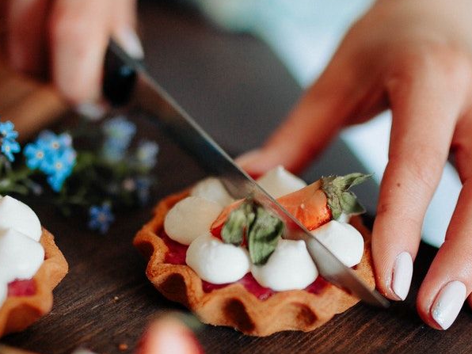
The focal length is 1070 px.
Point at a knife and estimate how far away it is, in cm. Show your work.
Pixel: (217, 162)
Opposite edges: (105, 59), (388, 304)
Size in pixels = √((388 − 105)² + (304 − 59)²) = 374 px
True size ≈ 13.8 cm
Distance from the camera = focal length × true size ÷ size in pixels = 1070 × 13.8 ÷ 374 = 39.5 cm
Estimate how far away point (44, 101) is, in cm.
46.6
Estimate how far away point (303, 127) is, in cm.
42.3
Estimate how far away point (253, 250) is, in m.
0.33
